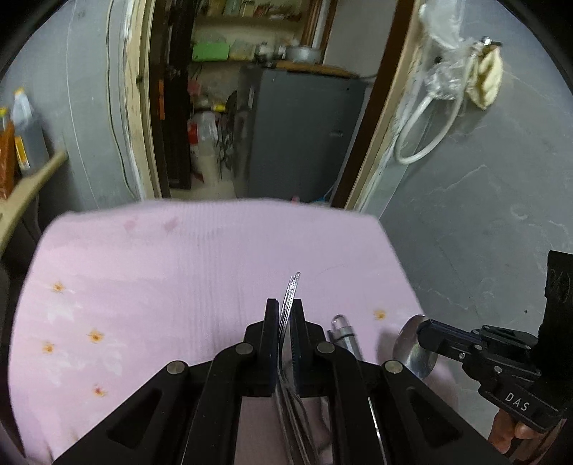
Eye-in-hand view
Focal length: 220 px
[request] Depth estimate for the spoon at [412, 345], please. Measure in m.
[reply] 0.128 m
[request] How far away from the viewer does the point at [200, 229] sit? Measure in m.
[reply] 0.211 m
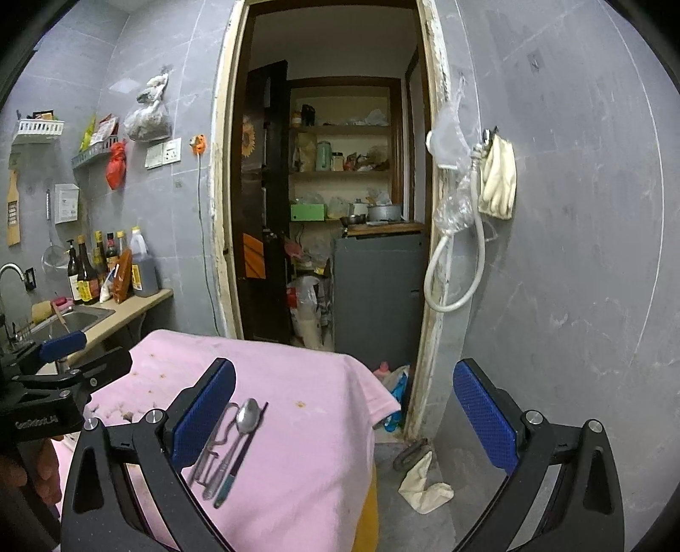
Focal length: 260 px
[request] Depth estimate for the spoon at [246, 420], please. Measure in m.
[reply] 0.300 m
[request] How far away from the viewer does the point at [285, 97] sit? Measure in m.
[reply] 1.351 m
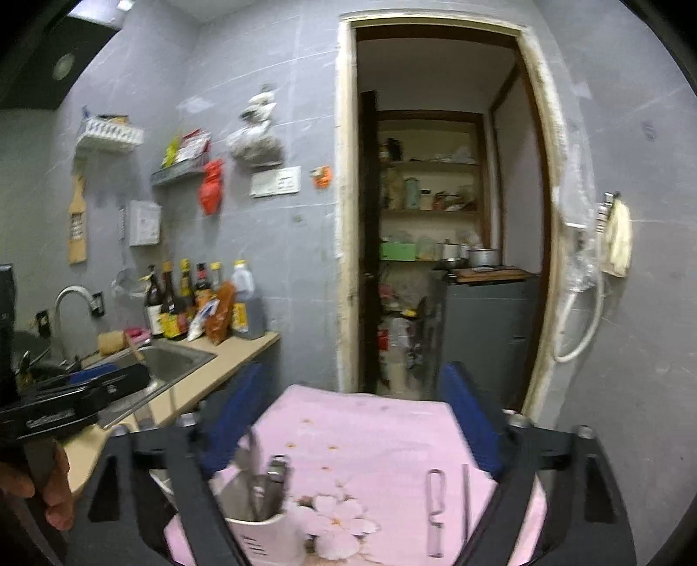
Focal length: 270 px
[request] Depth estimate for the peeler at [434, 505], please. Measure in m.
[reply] 0.257 m
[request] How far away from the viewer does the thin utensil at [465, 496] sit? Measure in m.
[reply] 0.260 m
